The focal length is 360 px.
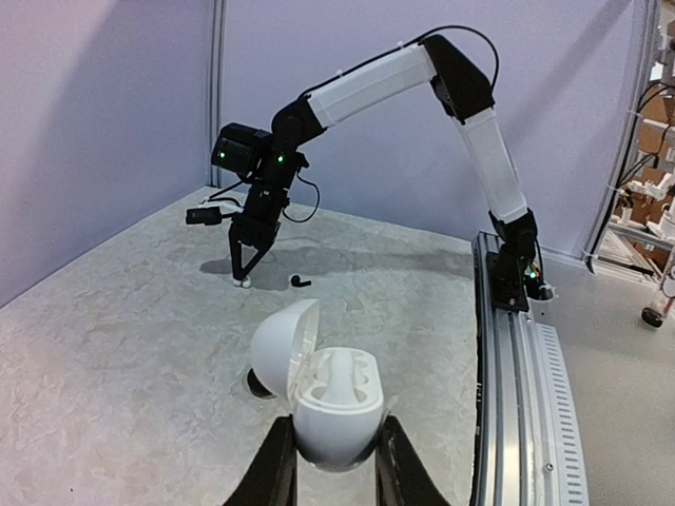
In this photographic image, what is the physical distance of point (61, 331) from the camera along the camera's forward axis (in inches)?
15.70

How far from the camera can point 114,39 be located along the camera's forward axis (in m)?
0.524

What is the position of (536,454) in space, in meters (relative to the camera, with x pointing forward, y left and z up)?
(0.311, -0.224, -0.230)

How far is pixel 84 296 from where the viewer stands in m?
0.472

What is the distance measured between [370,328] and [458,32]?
636mm

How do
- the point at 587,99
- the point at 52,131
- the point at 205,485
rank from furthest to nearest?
the point at 587,99, the point at 52,131, the point at 205,485

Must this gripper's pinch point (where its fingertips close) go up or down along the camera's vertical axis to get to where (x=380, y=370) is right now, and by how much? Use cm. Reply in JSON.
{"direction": "down", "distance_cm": 9.8}

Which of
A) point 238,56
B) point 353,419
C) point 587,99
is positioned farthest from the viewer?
point 238,56

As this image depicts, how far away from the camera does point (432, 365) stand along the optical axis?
43.7cm

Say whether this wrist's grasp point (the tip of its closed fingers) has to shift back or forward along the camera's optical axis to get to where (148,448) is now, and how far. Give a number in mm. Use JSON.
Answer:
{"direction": "forward", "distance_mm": 195}

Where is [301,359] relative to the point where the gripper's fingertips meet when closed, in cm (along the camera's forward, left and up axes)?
(0.4, 1.0, 2.2)

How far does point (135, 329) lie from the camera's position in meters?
0.433

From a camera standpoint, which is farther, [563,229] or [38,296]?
[563,229]

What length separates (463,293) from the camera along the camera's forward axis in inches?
23.20

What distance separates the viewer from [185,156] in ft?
2.781

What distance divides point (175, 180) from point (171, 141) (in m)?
0.103

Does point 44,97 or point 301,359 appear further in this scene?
point 44,97

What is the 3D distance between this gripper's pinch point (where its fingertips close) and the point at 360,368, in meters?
0.021

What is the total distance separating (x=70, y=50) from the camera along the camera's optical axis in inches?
17.36

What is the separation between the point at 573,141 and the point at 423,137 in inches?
13.77

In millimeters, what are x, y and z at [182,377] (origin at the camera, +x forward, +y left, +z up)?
(377, 178, -152)

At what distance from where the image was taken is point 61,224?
20.95 inches

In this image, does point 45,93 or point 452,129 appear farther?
point 452,129

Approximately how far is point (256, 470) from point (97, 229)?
28.83 inches

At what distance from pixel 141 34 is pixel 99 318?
1.871ft

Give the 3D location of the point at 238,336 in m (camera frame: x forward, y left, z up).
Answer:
(0.452, 0.126, -0.117)

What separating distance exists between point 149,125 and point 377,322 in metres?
0.634
